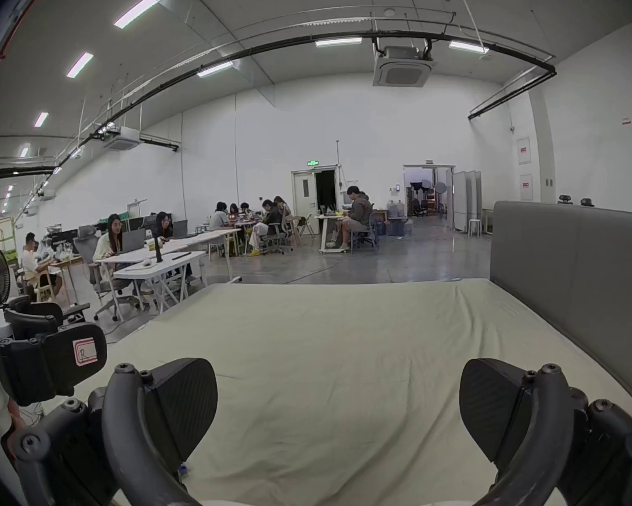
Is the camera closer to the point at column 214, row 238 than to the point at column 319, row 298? no
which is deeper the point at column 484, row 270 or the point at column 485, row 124 the point at column 485, row 124
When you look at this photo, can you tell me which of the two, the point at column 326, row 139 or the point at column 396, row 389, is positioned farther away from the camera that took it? the point at column 326, row 139
